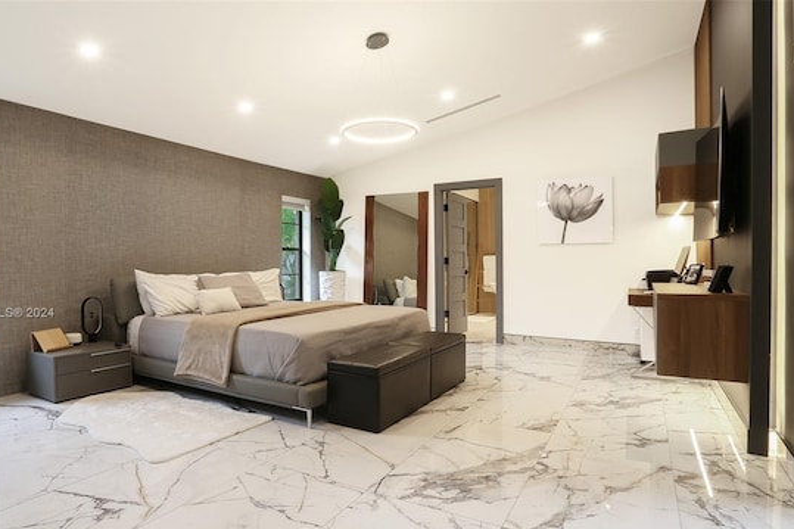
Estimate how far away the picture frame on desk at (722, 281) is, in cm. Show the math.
Edge pixels: (720, 265), (720, 293)
Actual size ≈ 17.6 cm
Size in pixels = 293 − 265 = 28 px
Focal length ≈ 520 px
Distance from the camera = focal length × actual size ÷ size in pixels = 520 × 17.6 ÷ 28 = 326.9 cm
